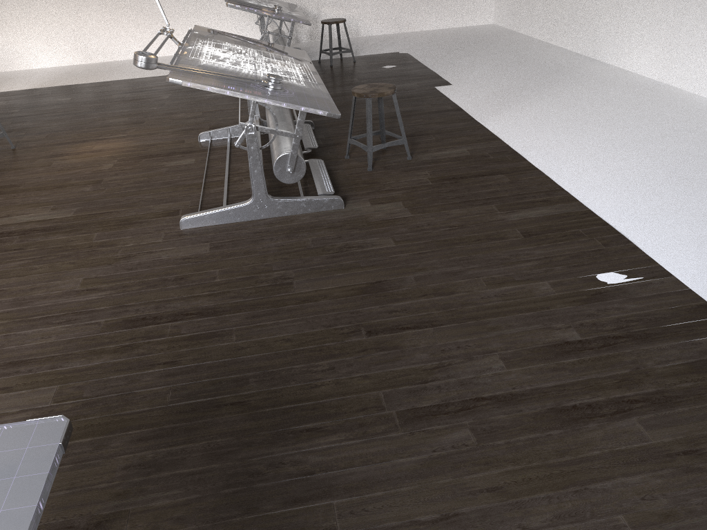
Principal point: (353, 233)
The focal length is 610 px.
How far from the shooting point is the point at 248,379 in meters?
2.34

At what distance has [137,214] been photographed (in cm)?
386

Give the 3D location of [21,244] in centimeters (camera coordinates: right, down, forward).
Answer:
(-194, 7, 357)

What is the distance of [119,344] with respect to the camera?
2.61 m

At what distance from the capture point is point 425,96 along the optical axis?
19.5ft

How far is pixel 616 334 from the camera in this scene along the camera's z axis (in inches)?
96.0

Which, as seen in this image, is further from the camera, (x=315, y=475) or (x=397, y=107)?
(x=397, y=107)

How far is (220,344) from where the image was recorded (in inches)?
101

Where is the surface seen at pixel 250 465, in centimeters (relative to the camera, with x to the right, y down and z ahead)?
(-33, 75, 196)

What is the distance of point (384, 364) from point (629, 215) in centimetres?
183

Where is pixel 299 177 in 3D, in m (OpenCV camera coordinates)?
(-0.32, -0.34, 3.68)

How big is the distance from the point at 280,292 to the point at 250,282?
0.19 meters

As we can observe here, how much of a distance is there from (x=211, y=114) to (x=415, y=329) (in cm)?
406

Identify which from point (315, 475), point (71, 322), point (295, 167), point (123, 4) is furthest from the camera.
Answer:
point (123, 4)

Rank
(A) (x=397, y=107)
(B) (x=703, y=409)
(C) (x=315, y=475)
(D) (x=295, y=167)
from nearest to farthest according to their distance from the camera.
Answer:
(C) (x=315, y=475) → (B) (x=703, y=409) → (D) (x=295, y=167) → (A) (x=397, y=107)

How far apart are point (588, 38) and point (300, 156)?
4880 millimetres

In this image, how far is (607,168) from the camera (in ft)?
13.2

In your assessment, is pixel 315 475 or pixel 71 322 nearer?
pixel 315 475

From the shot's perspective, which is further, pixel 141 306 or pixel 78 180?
pixel 78 180

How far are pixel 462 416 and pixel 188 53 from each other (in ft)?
9.13

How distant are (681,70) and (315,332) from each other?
4.72m

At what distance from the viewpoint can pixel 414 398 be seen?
219 centimetres

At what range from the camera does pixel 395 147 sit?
4.67m
